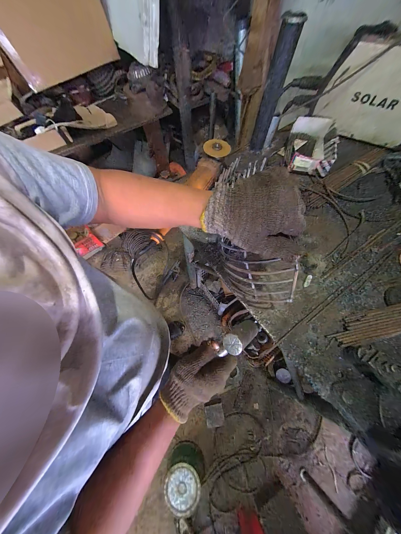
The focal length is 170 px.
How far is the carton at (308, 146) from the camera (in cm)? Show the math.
Edge pixels: (310, 116), (310, 174)
Actual span: about 20.8 cm
Span in pixels = 174 - 116 = 58 px
Distance from the camera = focal length * actual span / span in pixels = 170 * 20.8 / 58 = 61.0 cm
